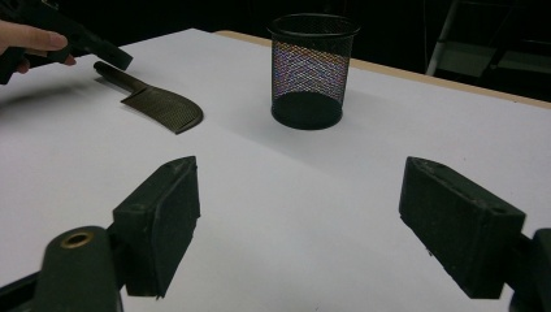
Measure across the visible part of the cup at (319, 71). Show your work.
Physical span: about 7.5 cm
Edges: (272, 71), (347, 71)
Span in pixels = 347 - 272 = 75 px
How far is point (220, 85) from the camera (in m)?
0.394
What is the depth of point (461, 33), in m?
1.463
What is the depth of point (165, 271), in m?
0.069
